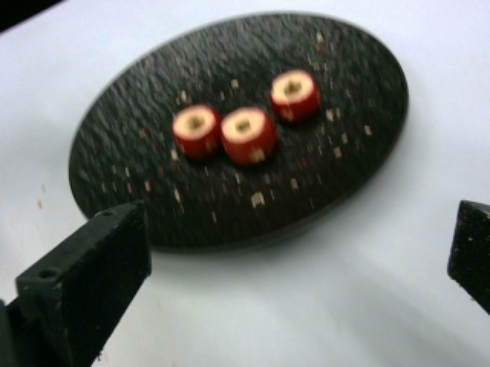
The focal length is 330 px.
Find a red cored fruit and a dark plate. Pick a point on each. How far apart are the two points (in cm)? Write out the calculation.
Red cored fruit: at (250, 138), depth: about 17.4 cm
Dark plate: at (222, 207), depth: about 17.1 cm
Difference in the image plane: about 3.8 cm
Depth difference = 17.4 - 17.1 = 0.3 cm
Straight-line distance = sqrt(difference in the image plane^2 + depth difference^2) = sqrt(3.8^2 + 0.3^2) = 3.8 cm
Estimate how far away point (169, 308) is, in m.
0.159
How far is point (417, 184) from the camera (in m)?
0.172
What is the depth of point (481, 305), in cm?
8.1
